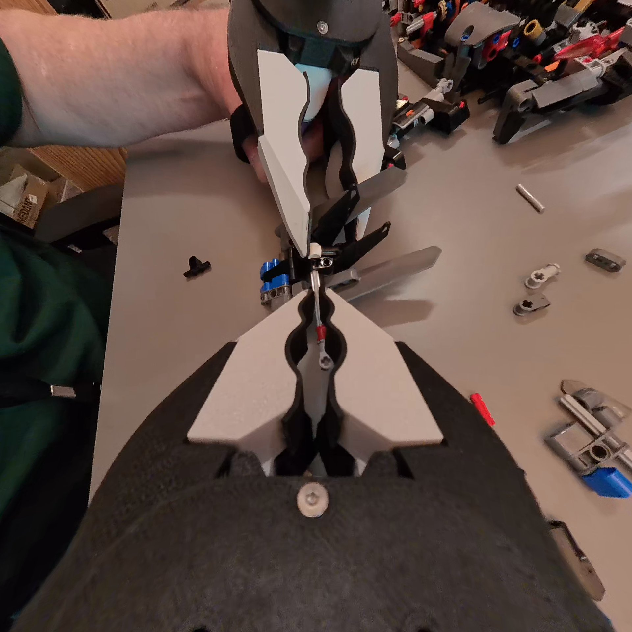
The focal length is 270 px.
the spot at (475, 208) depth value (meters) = 0.178
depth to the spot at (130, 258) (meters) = 0.259
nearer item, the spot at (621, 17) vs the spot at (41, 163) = spot at (621, 17)
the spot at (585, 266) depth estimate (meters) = 0.146
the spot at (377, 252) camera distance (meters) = 0.186
